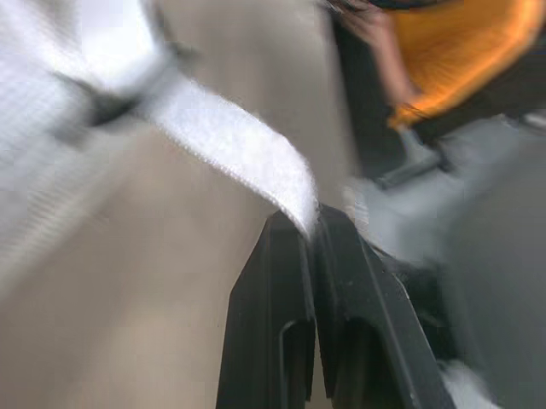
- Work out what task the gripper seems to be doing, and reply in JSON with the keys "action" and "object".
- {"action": "gripping or pulling", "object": "white strap"}
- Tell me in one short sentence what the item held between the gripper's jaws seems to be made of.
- It seems to be made of woven fabric.
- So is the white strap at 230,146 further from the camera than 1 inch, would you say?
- yep
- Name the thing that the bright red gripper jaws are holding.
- The jaws are black, and they're holding a white strap.
